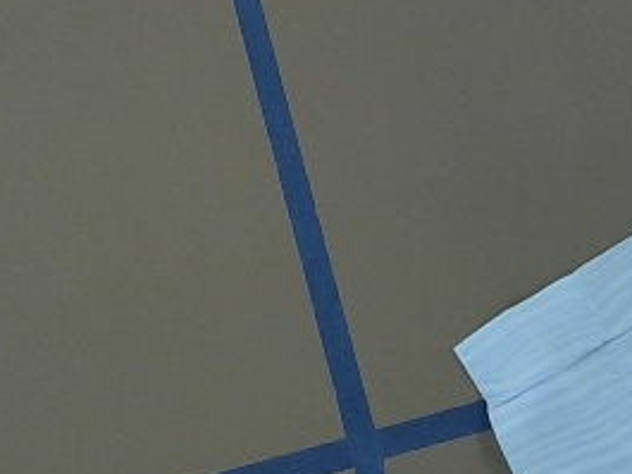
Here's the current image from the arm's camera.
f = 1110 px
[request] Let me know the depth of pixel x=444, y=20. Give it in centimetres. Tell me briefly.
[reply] Around 40.7 centimeters.
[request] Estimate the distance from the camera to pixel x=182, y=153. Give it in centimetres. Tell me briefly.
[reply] Depth: 40.1 centimeters.
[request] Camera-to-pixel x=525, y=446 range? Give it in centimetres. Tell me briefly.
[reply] About 37.0 centimeters from the camera.
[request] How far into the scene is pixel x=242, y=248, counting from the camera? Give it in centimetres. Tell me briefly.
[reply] Somewhere near 39.2 centimeters.
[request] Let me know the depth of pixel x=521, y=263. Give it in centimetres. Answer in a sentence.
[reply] I'd say 38.7 centimeters.
